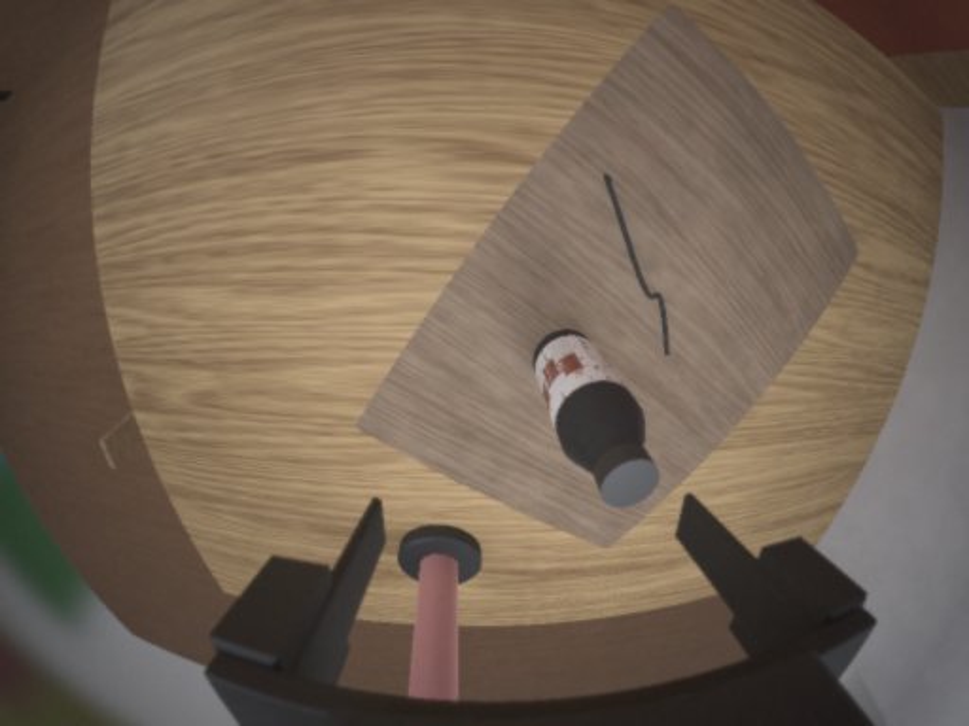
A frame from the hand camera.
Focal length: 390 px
hand-frame displacement to the spot at pixel (740, 282):
Right 203 mm, up 90 mm and forward 190 mm.
tool-frame planar end effector move to the bottle at (595, 416):
Right 40 mm and up 8 mm.
wrist-cam vertical offset from the tool axis to the spot at pixel (398, 174):
Up 155 mm.
Image vertical correction to aim the jaws at the spot at pixel (631, 271):
Up.
hand lateral shift for the spot at pixel (631, 271):
Right 94 mm.
